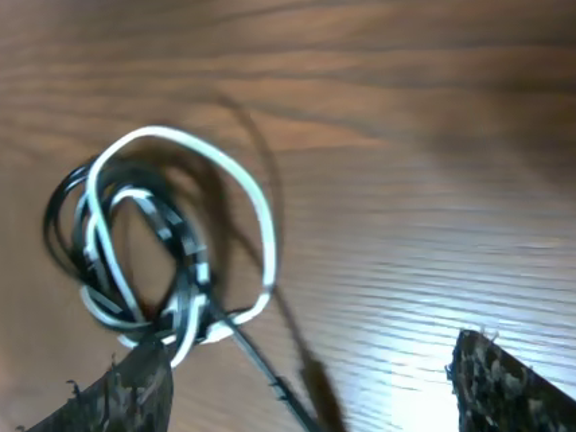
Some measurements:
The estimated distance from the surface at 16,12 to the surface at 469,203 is 0.34 metres.
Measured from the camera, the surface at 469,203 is 0.16 metres away.
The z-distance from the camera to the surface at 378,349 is 0.18 metres.
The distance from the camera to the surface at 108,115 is 0.27 metres.
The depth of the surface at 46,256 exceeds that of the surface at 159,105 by 0.08 metres.
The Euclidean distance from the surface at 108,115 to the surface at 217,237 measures 0.11 metres.
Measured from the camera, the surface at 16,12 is 0.32 metres away.
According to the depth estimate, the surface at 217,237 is 0.23 metres from the camera.
